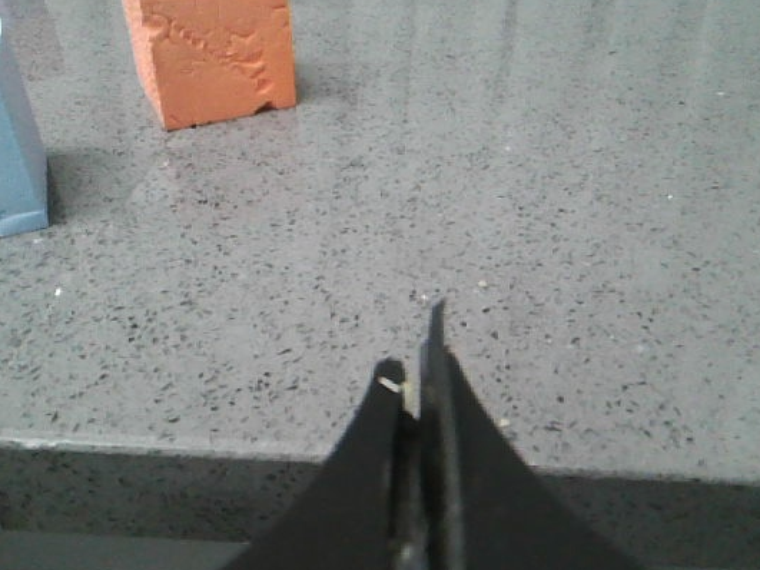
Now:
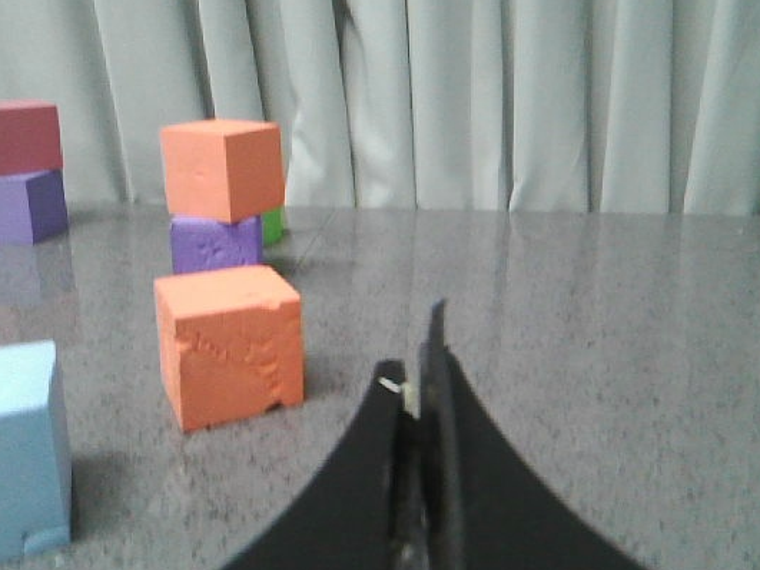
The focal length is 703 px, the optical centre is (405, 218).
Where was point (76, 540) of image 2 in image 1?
[55, 223]
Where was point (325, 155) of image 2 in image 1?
out of view
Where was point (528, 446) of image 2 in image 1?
[541, 144]
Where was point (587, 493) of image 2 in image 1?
[603, 185]
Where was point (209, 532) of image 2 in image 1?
[199, 217]
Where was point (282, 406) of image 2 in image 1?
[273, 108]
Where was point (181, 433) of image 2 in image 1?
[163, 131]
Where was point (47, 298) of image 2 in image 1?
[10, 7]
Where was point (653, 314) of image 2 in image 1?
[683, 24]
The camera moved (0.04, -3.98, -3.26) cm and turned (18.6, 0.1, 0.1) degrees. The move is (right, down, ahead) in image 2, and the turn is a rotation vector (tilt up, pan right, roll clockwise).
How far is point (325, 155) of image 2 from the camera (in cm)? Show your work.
In image 1: out of view, so can't triangulate
Depth by eye ≈ 77.7 cm
